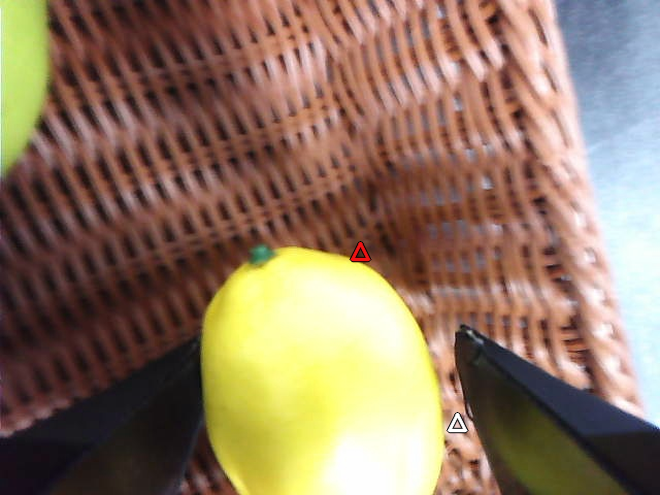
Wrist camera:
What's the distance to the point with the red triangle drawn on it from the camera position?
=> 0.155 meters
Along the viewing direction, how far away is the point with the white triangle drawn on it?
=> 0.173 meters
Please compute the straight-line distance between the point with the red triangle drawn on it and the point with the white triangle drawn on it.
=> 0.075 meters
